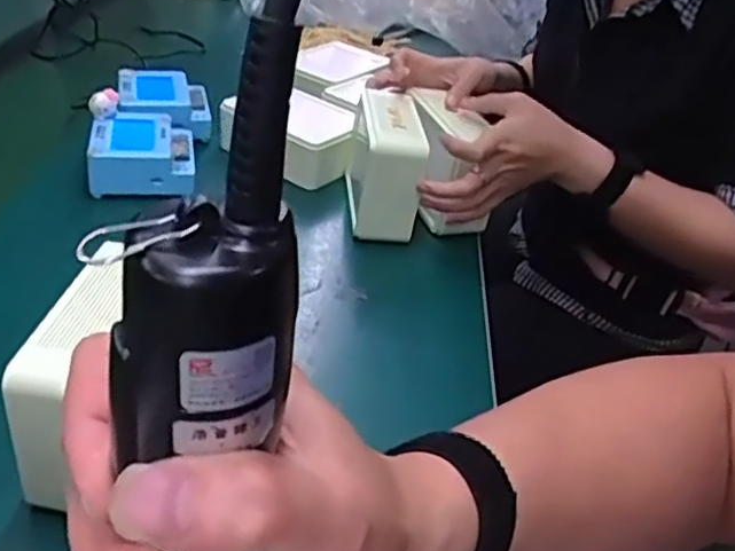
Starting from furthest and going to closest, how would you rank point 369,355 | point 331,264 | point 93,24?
point 93,24 → point 331,264 → point 369,355

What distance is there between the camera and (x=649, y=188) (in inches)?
26.46

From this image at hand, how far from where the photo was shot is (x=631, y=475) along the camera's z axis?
0.303 metres

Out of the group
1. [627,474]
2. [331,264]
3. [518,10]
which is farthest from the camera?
[518,10]

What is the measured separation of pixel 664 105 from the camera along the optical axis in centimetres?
85.3

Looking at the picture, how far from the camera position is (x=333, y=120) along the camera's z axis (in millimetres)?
827

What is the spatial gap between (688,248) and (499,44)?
2.208 ft

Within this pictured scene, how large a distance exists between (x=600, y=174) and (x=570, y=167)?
0.028 meters

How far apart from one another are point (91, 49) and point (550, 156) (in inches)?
28.38

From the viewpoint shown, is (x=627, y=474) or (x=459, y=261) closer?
(x=627, y=474)

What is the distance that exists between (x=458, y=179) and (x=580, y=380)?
321mm

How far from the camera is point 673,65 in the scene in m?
0.771

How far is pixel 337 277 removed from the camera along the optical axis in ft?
2.123

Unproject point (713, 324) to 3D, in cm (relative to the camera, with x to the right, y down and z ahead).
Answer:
(40.7, 5.8, 88.8)

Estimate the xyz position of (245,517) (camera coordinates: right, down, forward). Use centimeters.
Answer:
(-2.6, 5.2, 16.3)

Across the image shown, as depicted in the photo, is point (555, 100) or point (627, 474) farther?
point (555, 100)

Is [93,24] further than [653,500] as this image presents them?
Yes

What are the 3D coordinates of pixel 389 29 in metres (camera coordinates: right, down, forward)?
(0.035, -0.396, 1.192)

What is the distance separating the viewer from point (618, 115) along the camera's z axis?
88.1 cm

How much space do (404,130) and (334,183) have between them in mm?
135

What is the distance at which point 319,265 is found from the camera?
663mm

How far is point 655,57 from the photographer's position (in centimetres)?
75.1

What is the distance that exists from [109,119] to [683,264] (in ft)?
1.874
